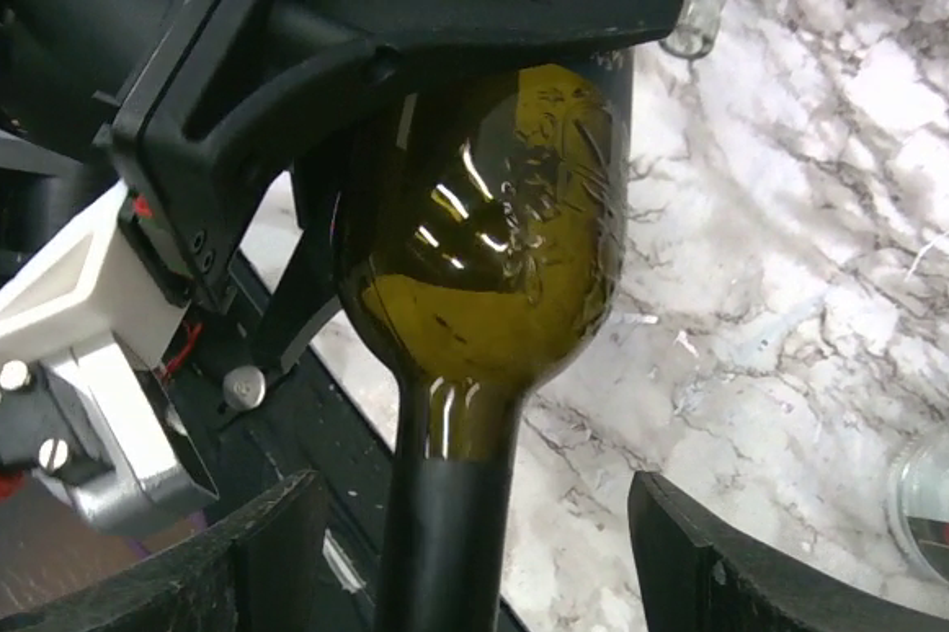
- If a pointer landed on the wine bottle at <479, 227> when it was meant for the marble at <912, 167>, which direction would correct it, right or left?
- Right
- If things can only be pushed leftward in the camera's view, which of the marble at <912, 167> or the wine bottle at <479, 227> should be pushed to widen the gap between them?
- The wine bottle
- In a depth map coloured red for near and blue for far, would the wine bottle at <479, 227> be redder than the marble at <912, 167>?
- Yes
